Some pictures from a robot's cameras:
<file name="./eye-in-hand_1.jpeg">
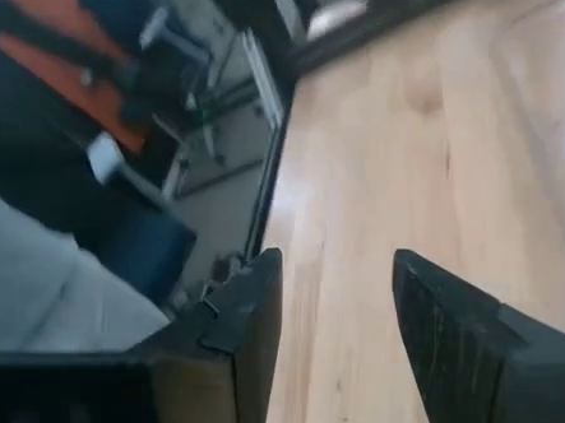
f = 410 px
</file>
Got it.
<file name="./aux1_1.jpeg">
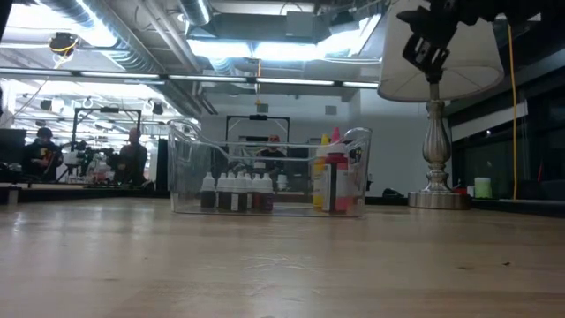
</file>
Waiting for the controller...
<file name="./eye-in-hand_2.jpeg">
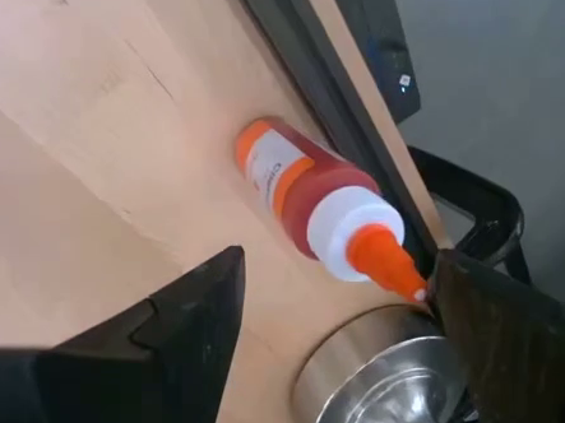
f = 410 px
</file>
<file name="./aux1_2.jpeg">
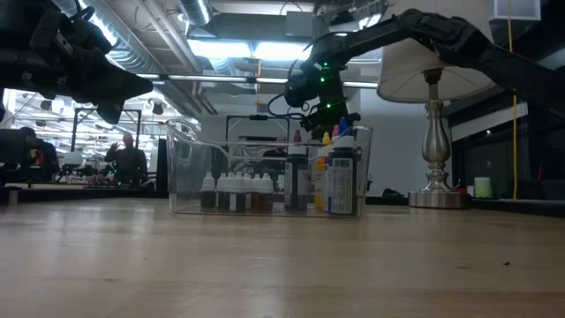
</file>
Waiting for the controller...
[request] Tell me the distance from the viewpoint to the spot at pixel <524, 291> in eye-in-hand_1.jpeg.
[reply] 29.0 cm.
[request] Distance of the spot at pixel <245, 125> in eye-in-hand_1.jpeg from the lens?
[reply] 273.1 cm.
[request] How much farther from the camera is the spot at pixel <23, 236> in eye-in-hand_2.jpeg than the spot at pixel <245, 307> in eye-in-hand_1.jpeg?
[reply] 11.7 cm.
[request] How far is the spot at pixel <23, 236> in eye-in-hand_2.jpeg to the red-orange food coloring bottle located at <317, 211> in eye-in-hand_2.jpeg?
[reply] 13.8 cm.
